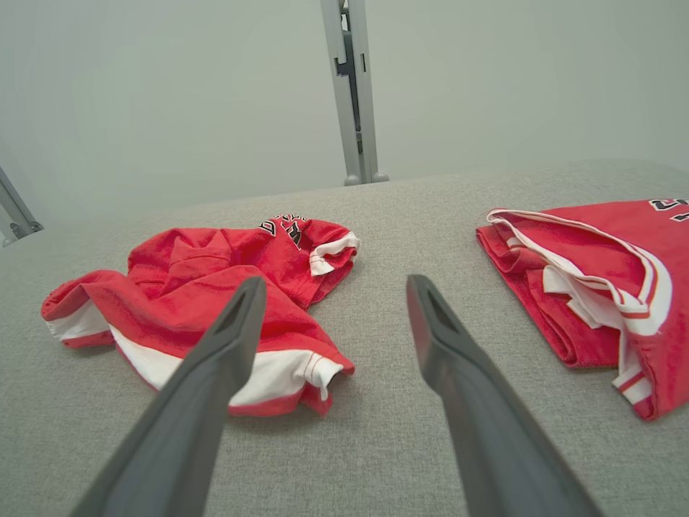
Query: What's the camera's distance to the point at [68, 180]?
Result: 941 mm
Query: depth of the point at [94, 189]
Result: 954 mm
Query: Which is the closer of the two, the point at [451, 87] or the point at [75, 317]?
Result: the point at [75, 317]
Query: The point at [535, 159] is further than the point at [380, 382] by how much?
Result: 596 mm
